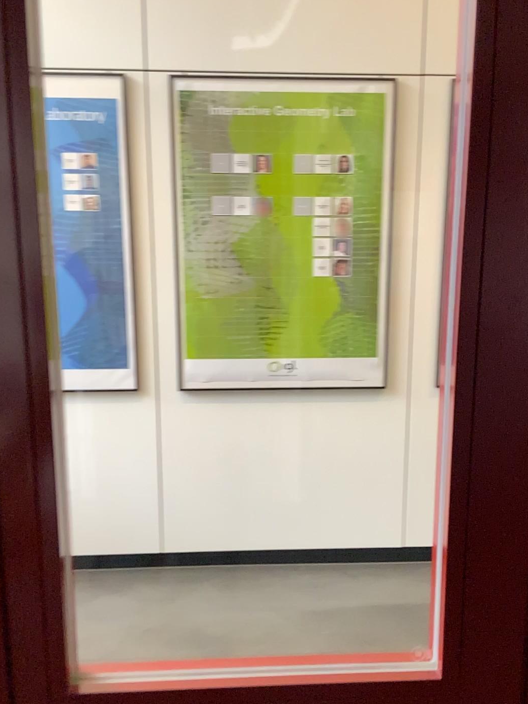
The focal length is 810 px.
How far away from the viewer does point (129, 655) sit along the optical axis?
2.83 meters

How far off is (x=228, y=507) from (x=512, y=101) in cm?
306

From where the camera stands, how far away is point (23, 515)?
2.66 ft

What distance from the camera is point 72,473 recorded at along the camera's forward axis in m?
3.58

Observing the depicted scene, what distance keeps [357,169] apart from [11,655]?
2.87 metres

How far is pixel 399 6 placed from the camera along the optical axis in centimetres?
333

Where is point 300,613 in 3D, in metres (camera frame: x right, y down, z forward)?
(0.15, 1.07, 3.24)

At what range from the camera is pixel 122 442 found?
3.57 m

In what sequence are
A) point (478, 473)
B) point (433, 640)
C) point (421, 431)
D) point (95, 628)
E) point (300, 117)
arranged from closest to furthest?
point (478, 473) → point (433, 640) → point (95, 628) → point (300, 117) → point (421, 431)

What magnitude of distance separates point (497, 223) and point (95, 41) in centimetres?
292

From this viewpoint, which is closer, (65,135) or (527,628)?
(527,628)

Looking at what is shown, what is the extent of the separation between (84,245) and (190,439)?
952 millimetres

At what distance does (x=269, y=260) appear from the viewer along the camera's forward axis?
3.46 meters

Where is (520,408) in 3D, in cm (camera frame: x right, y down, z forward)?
(27, 6, 83)

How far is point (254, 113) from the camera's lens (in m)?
3.36

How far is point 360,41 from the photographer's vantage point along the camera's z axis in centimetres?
334

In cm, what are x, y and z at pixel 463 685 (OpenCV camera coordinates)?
(22, 37, 87)

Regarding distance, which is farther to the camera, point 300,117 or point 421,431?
point 421,431

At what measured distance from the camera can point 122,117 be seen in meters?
3.33

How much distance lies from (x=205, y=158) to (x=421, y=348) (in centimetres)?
126

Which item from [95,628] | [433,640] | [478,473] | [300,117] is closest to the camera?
[478,473]

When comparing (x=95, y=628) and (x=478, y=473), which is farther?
(x=95, y=628)

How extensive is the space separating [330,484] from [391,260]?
1.05 m
